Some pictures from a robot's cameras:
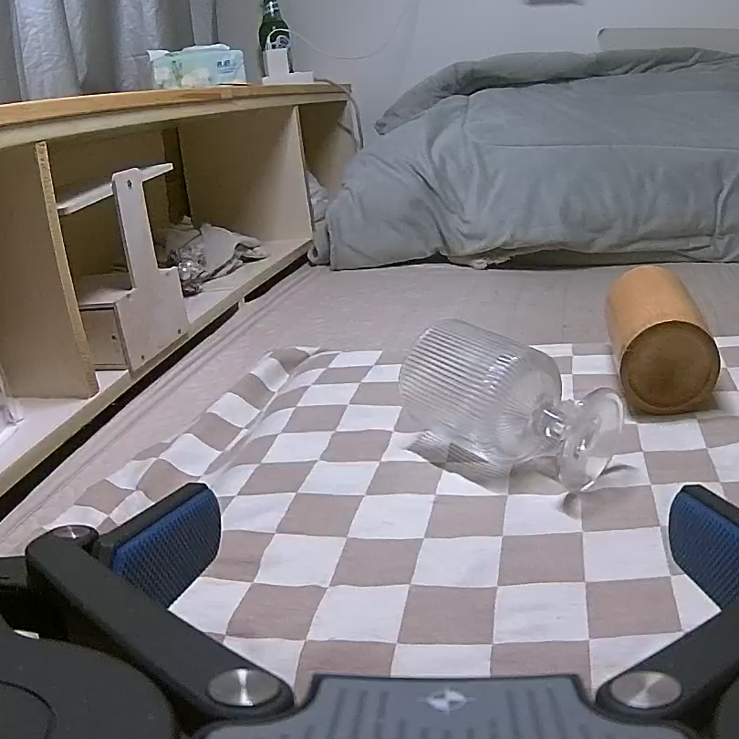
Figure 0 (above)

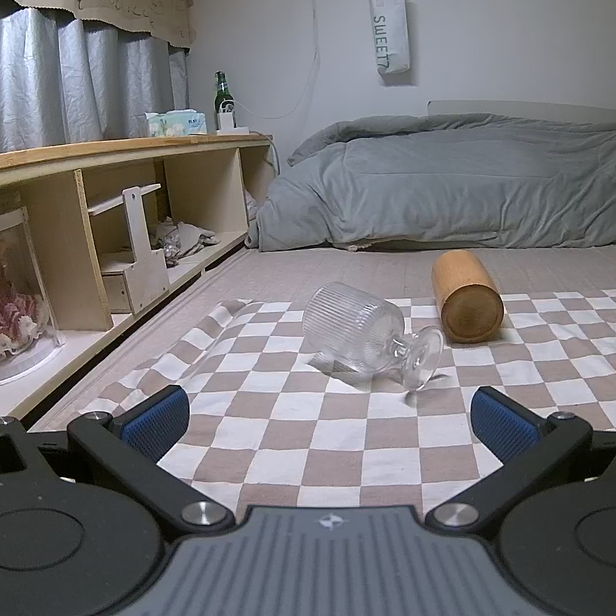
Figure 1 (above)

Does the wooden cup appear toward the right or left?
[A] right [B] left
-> A
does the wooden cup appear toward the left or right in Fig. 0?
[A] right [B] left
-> A
